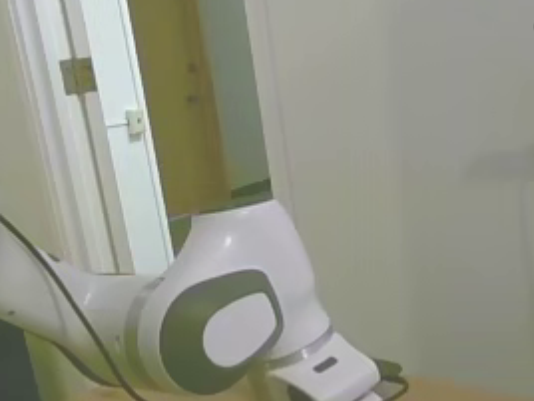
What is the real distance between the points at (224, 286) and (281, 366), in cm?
10.2
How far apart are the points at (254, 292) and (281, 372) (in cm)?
9.0
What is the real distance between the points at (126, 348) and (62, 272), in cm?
8.7
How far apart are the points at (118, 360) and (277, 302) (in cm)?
13.2
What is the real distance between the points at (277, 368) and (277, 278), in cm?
7.7
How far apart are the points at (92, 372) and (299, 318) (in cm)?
17.8
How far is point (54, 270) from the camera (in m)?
0.620
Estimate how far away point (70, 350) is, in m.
0.643
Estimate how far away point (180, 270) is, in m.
0.603
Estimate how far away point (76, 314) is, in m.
0.636
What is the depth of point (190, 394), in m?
0.585
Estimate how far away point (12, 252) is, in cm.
58.8
